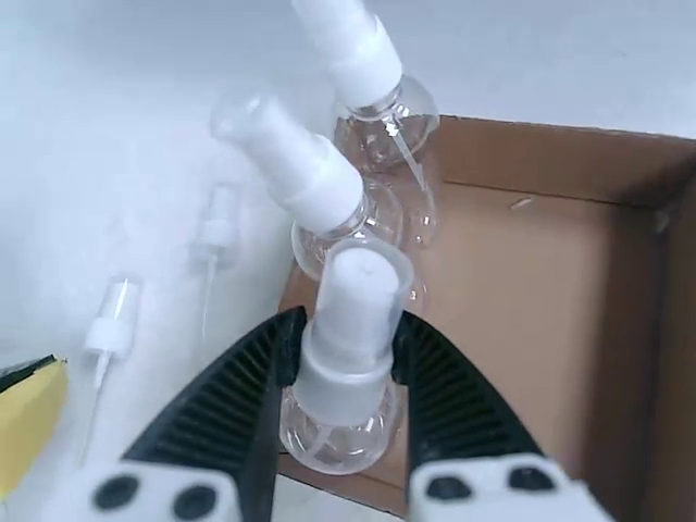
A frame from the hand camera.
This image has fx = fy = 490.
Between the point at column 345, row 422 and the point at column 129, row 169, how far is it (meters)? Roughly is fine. around 0.26 meters
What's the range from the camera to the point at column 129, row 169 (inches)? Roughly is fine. around 13 inches
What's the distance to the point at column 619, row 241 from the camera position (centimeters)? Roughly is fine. around 23 centimeters
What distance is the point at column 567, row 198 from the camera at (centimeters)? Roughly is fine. around 25 centimeters
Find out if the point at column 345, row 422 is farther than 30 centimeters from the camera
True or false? false
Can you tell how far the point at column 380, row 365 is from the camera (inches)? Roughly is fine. around 5 inches
